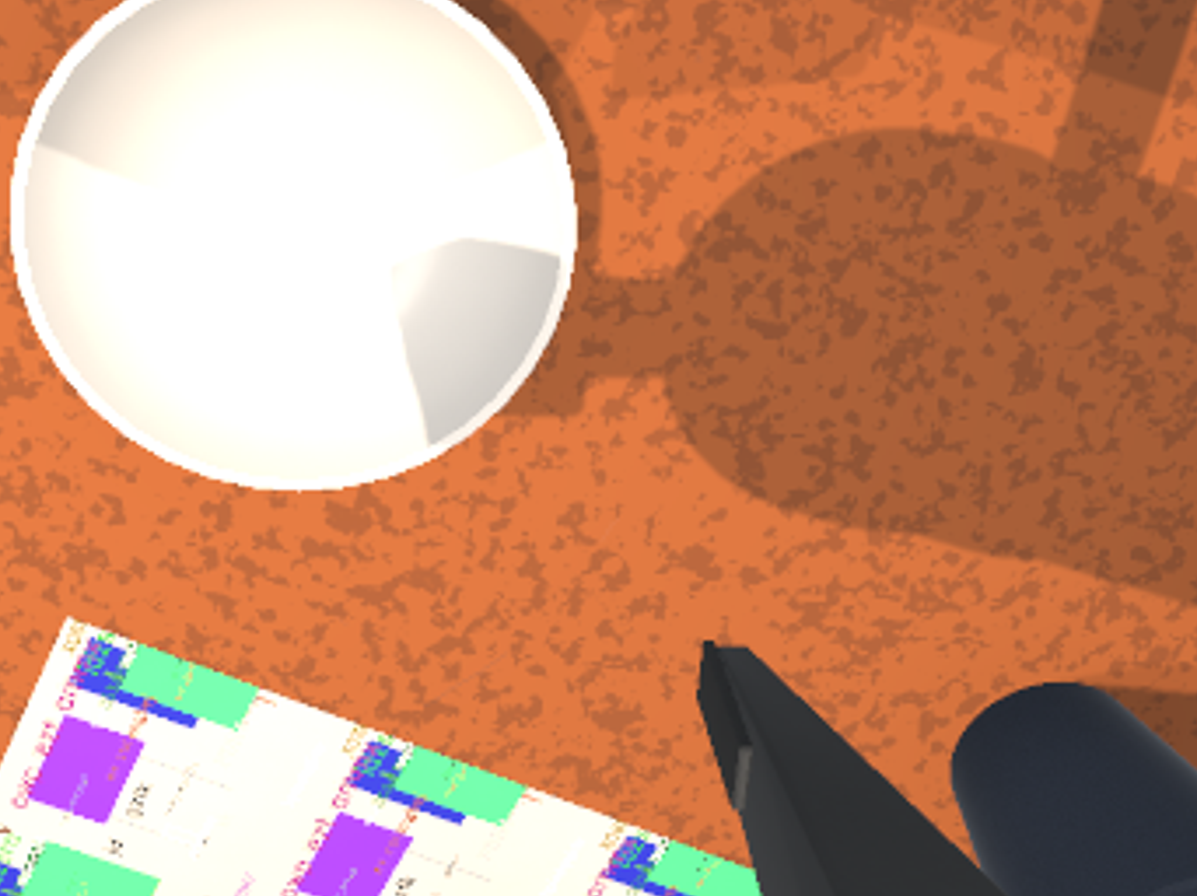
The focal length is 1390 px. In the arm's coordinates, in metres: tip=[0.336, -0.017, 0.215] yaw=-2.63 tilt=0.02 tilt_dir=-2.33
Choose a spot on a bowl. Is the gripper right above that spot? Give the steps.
Bowl: pixel (292, 222)
Where the gripper would land: (334, 222)
Error right in the image ~ -0.010 m
Error up in the image ~ 0.000 m
Image right, in the arm's axes = (cos(yaw), sin(yaw)) = (cos(-2.63), sin(-2.63)) = (-0.872, -0.490)
Image up, in the arm's axes = (-sin(yaw), cos(yaw)) = (0.490, -0.872)
Move = error right * image right + error up * image up = -0.010 * (-0.872, -0.490) + 0.000 * (0.490, -0.872) = (0.009, 0.005) m
Target = tip + move = (0.336, -0.017) + (0.009, 0.005) = (0.345, -0.012) m
Distance to move = sqrt(0.009**2 + 0.005**2) = 0.010 m
Lined up (within 0.02 m)? 0.010 < 0.02, so yes
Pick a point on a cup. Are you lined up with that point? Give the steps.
Cup: pixel (1135, 841)
Where the gripper would land: (334, 222)
Error right in the image ~ 0.194 m
Error up in the image ~ -0.133 m
Image right, in the arm's axes = (cos(yaw), sin(yaw)) = (cos(-2.63), sin(-2.63)) = (-0.872, -0.490)
Image up, in the arm's axes = (-sin(yaw), cos(yaw)) = (0.490, -0.872)
Move = error right * image right + error up * image up = 0.194 * (-0.872, -0.490) + (-0.133) * (0.490, -0.872) = (-0.234, 0.021) m
Target = tip + move = (0.336, -0.017) + (-0.234, 0.021) = (0.102, 0.004) m
Distance to move = sqrt((-0.234)**2 + 0.021**2) = 0.235 m
Lined up (within 0.02 m)? 0.235 >= 0.02, so no
